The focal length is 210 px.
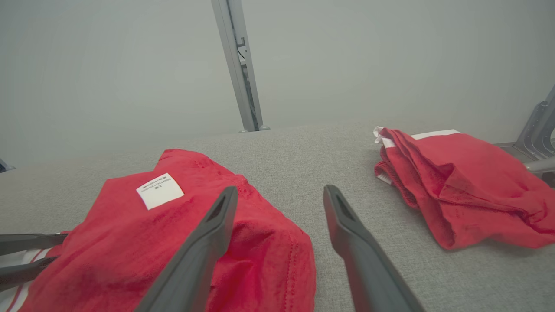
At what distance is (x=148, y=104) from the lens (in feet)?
2.228

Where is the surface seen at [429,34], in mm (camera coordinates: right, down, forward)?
(417, -377, 563)

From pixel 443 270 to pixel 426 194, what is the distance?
0.063m

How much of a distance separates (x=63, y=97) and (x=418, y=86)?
3.666ft

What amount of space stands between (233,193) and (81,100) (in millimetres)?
862

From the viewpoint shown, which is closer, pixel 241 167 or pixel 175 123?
pixel 241 167

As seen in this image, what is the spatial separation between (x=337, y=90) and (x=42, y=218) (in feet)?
2.330

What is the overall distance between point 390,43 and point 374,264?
0.702m

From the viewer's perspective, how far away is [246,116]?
71.5cm

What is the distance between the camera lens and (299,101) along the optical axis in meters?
0.685

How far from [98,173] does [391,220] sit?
0.449 m

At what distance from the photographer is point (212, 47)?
23.01 inches

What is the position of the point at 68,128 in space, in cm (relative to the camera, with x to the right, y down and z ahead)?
(-72.6, -15.6, 72.3)

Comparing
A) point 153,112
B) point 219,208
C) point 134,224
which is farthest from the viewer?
point 153,112

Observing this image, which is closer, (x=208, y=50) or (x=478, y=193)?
(x=478, y=193)

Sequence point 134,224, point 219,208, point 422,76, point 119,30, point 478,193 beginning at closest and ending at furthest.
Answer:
point 219,208 < point 134,224 < point 478,193 < point 119,30 < point 422,76

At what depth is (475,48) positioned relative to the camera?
0.579m

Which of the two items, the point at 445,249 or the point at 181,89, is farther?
the point at 181,89

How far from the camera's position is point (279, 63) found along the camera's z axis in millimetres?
617

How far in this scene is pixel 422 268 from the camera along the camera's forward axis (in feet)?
0.569

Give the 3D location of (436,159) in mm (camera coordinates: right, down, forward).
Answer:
(145, -12, 191)

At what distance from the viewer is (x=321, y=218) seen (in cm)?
22.4

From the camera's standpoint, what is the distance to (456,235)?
6.73 inches
